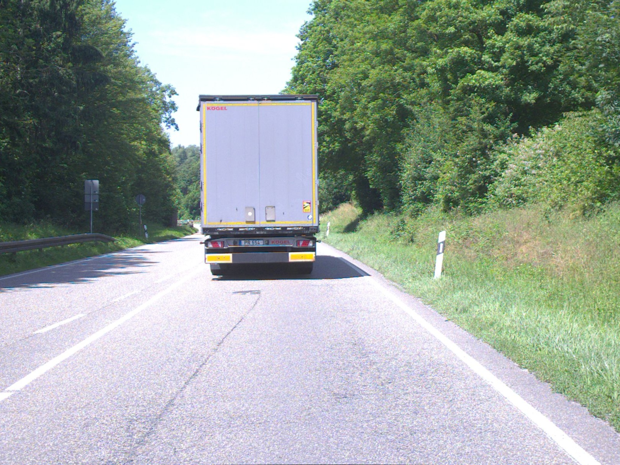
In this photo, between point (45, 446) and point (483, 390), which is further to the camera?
point (483, 390)

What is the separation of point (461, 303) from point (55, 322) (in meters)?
6.11

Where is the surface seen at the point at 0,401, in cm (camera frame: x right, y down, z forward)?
(-247, 134, 1061)

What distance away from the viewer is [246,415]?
32.6ft

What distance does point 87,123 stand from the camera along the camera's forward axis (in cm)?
6909

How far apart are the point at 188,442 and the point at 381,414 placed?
1.93 m

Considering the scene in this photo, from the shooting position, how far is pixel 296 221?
1102 inches

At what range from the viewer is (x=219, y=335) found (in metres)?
16.2

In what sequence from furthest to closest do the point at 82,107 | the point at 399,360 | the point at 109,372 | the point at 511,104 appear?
1. the point at 82,107
2. the point at 511,104
3. the point at 399,360
4. the point at 109,372

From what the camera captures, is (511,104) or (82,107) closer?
(511,104)

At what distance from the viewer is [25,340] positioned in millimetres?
15761

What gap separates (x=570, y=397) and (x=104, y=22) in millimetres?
67766

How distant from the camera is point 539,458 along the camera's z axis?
27.0ft

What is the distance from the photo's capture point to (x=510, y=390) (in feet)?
37.1

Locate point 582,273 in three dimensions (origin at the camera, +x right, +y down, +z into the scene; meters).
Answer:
(4.51, 0.68, 21.94)

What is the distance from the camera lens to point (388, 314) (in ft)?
63.7

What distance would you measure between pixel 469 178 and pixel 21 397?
44.5m

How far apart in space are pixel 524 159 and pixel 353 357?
2964 cm

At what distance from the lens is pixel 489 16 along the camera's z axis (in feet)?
159

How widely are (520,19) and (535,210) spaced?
13558mm

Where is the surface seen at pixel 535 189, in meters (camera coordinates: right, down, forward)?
(6.78, -1.28, 39.88)

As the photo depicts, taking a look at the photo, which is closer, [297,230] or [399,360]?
[399,360]

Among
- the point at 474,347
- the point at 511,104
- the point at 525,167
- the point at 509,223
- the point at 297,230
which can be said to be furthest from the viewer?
the point at 511,104
